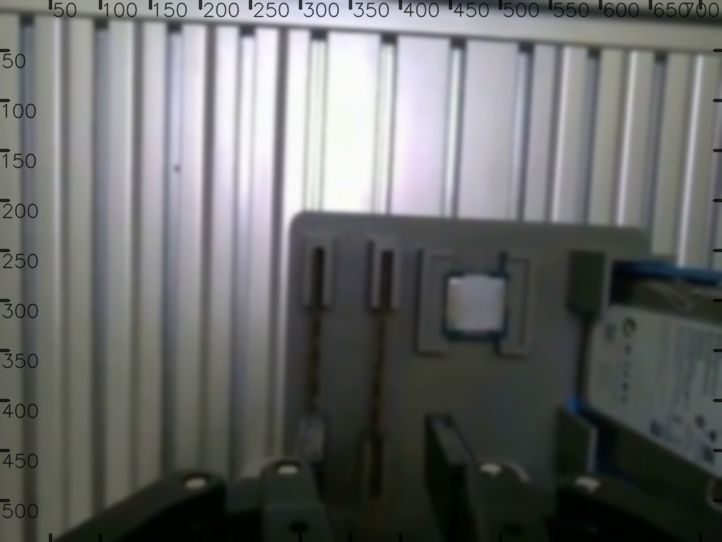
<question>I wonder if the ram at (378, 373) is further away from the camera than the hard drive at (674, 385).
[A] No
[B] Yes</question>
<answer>[B]</answer>
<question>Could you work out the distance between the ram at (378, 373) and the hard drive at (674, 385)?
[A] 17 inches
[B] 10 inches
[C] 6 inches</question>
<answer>[C]</answer>
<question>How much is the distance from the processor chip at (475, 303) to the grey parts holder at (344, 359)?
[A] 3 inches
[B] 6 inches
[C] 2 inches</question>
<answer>[A]</answer>
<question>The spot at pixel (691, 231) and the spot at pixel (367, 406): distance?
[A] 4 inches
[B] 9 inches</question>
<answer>[B]</answer>
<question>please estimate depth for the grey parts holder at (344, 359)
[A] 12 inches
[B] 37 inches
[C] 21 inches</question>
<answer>[A]</answer>
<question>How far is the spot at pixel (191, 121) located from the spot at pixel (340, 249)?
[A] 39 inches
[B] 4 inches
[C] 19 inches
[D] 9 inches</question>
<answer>[B]</answer>
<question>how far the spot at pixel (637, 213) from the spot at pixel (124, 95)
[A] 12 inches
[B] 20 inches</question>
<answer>[A]</answer>
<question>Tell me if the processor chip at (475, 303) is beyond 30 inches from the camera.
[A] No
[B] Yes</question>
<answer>[A]</answer>
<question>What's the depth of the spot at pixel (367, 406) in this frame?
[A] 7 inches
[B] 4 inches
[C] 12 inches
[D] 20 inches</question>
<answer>[C]</answer>
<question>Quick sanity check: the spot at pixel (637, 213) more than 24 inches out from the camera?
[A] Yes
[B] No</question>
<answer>[B]</answer>
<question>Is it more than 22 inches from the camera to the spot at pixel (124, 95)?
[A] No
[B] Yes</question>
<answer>[A]</answer>
